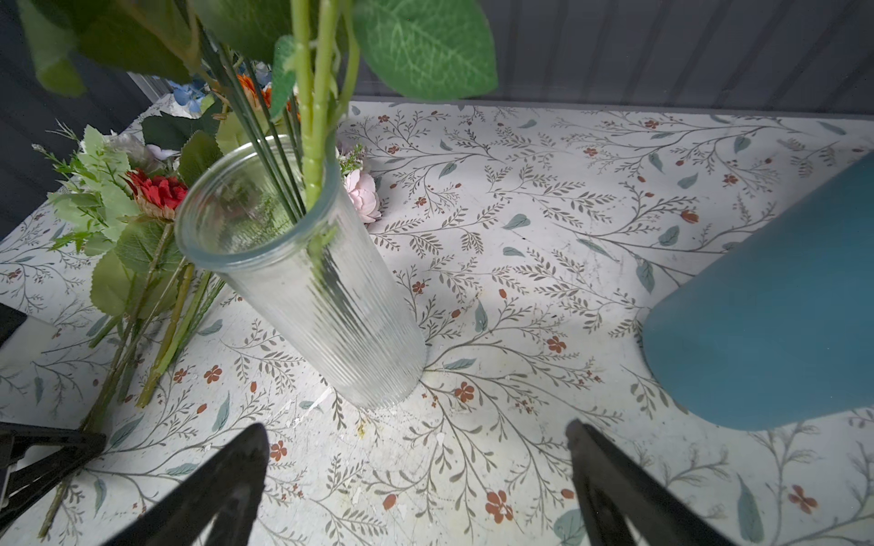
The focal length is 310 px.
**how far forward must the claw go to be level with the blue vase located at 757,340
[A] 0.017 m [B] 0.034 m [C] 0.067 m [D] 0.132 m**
C

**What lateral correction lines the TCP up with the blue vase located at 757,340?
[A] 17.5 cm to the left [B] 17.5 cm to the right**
B

